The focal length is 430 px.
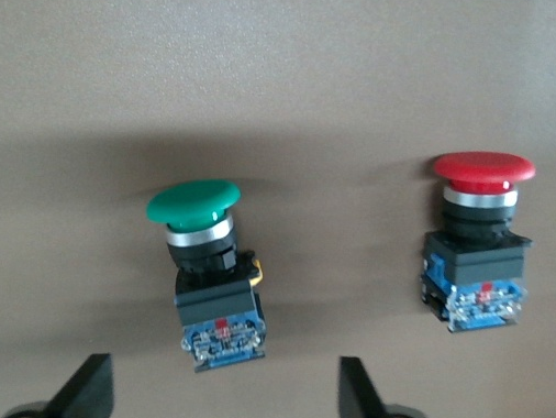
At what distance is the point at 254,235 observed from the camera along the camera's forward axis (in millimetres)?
203

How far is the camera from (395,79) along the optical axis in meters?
0.19

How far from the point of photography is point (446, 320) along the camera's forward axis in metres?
0.20

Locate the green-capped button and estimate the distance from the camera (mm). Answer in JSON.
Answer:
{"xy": [206, 270], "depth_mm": 178}

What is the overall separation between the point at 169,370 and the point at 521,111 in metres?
0.21

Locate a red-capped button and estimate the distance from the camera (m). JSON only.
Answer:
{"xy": [477, 241], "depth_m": 0.192}

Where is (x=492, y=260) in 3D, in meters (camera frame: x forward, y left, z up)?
(0.189, -0.094, -0.022)

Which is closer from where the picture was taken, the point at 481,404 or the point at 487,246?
the point at 487,246

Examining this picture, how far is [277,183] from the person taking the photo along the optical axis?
0.650 ft

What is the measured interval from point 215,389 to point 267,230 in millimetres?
91

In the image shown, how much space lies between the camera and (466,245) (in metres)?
0.19

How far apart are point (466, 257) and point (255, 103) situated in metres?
0.11

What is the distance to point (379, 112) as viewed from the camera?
0.643 ft

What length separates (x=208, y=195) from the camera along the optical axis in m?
0.18

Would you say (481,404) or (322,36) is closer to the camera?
(322,36)

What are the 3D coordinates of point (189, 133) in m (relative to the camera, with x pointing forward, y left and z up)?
(0.187, 0.039, 0.033)

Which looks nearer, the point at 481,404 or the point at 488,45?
the point at 488,45

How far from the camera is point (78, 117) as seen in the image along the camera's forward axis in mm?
178

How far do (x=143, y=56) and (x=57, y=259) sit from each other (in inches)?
3.92
